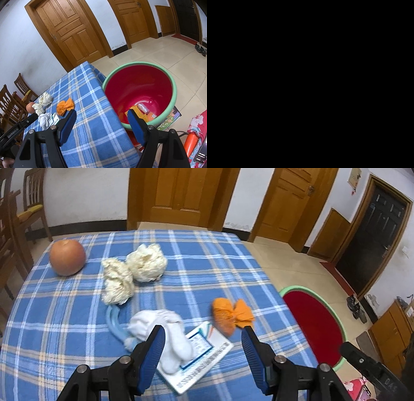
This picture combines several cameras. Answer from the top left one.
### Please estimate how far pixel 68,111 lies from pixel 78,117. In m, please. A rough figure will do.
Somewhere around 0.06 m.

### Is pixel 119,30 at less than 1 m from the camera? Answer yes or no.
No

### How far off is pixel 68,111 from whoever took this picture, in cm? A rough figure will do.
Roughly 24 cm from the viewpoint.

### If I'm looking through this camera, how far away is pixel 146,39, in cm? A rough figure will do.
Roughly 172 cm from the viewpoint.

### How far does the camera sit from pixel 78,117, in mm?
Depth: 212 mm.

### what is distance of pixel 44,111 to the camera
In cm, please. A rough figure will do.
It's roughly 30 cm from the lens.

